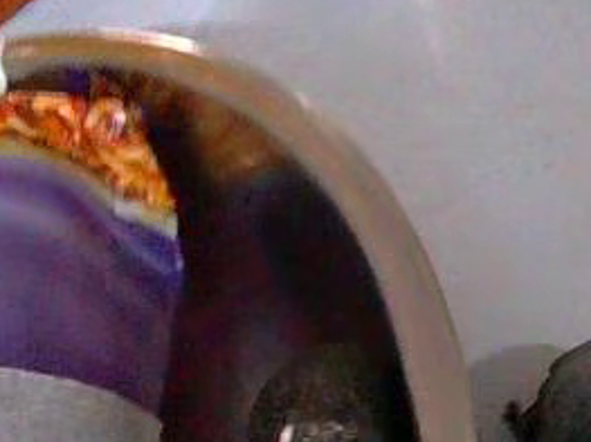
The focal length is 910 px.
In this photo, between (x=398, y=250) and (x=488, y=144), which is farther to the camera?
(x=488, y=144)

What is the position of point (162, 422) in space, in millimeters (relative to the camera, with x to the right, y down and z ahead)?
(-18, 28, 127)

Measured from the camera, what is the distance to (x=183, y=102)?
13.4 centimetres

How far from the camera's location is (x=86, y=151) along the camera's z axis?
13.0cm

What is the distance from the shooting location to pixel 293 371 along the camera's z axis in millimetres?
85

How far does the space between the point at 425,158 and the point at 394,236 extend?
0.04 m

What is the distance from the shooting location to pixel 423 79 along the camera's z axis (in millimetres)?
150

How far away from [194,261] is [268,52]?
5.4 cm

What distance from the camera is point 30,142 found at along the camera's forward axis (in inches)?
5.14

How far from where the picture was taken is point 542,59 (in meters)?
0.14

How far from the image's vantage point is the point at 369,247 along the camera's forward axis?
10.0 centimetres

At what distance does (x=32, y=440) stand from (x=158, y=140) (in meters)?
0.06

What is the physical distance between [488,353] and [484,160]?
3.3 cm

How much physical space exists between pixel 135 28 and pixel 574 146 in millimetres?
102

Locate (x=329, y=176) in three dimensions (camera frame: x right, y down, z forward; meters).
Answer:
(0.004, -0.005, 0.112)

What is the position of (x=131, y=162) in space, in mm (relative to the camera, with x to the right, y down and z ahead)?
(-22, -8, 131)

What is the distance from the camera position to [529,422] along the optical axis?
0.322ft

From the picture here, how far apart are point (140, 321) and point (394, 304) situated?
0.129 ft

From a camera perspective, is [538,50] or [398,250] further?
[538,50]

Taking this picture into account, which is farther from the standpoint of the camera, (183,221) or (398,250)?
(183,221)

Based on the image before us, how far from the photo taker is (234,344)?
12.8cm
